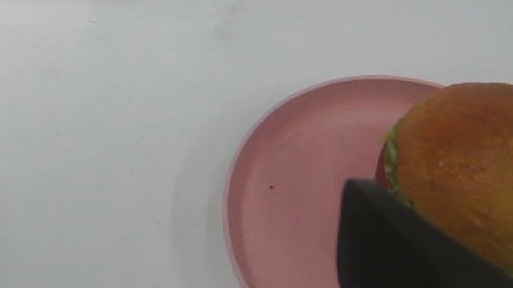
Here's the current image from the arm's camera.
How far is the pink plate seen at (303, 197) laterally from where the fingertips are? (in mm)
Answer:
right 93 mm
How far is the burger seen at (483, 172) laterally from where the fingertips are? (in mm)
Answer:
right 157 mm
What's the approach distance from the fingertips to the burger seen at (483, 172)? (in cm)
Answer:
approximately 16.0 cm
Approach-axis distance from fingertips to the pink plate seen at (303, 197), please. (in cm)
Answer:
approximately 23.9 cm
